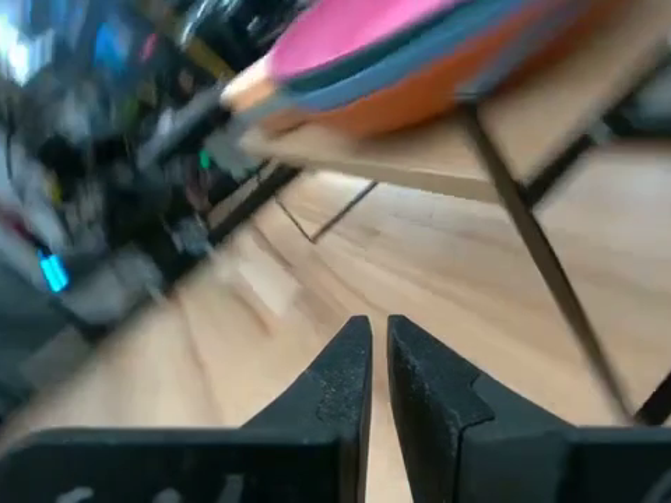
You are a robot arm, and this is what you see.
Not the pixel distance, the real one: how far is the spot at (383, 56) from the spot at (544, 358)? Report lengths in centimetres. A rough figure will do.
About 20 centimetres
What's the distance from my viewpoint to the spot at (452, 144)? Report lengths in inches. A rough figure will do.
About 7 inches
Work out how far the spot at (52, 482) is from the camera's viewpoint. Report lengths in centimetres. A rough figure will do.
About 4 centimetres
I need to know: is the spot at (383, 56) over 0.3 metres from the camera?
No
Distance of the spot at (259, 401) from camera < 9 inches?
No
